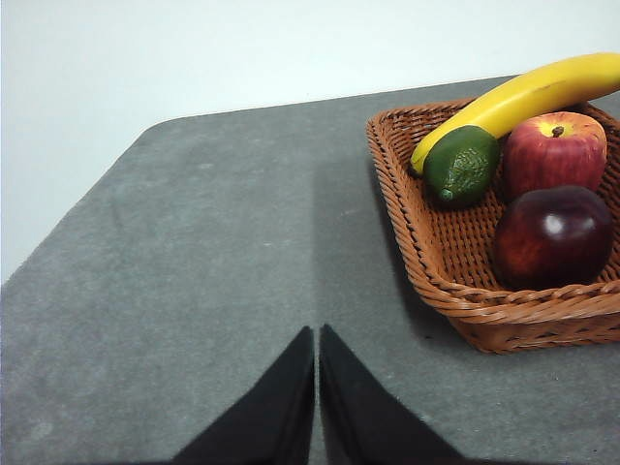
Compared with the banana at (518, 101), is the red-and-yellow apple at (554, 151) closer to the camera?

Yes

Please tell me the depth of point (511, 56) as seen from the camera.

Around 69.0 centimeters.

For this photo, is the plum at (552, 236) or the green fruit at (461, 164) closer to the camera?

The plum is the nearer one.

Along the viewing direction, how far away is the grey table at (212, 252)?

Around 37.7 centimeters.

Need depth of the wicker basket at (426, 254) from the camera.

The depth is 23.8 centimeters.

Which object, point (534, 273) or point (89, 73), has more distance to the camera?

I think point (89, 73).

